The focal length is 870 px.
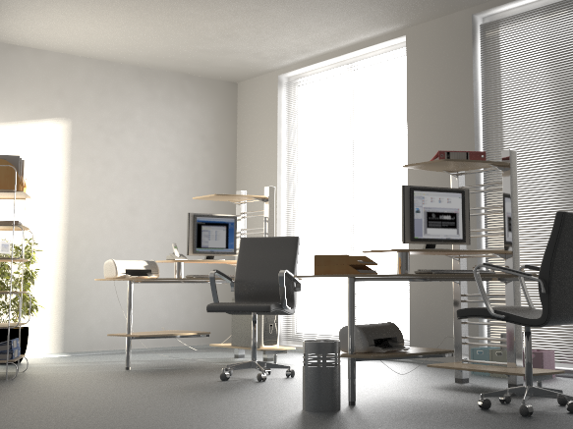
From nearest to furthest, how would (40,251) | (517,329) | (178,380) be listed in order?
(517,329)
(178,380)
(40,251)

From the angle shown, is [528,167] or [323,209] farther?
[323,209]

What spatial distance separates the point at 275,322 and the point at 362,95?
8.06 ft

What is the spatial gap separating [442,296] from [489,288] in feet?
1.55

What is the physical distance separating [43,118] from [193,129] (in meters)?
1.67

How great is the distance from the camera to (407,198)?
5574 millimetres

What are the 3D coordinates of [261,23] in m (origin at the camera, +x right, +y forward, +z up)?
(-0.22, 7.73, 1.71)

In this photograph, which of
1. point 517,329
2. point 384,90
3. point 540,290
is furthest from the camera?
point 384,90

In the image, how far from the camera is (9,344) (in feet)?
22.3

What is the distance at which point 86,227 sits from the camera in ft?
29.2

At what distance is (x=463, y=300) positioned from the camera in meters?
6.01

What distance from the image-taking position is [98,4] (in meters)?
7.29

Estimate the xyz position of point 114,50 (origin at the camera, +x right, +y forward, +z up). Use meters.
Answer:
(-1.70, 8.74, 1.63)

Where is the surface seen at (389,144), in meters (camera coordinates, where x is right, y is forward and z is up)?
(0.96, 8.05, 0.65)

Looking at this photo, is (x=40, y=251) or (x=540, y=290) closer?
(x=540, y=290)

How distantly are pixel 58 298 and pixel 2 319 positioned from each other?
1.82ft

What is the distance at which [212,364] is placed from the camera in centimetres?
758

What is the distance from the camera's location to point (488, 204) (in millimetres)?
7015

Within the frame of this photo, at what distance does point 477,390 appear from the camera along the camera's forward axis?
5563mm

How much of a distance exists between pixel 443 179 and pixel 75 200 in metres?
3.75

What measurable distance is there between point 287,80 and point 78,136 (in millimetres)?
2280

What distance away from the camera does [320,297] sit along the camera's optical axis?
8.73m

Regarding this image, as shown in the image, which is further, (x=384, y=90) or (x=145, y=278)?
(x=384, y=90)
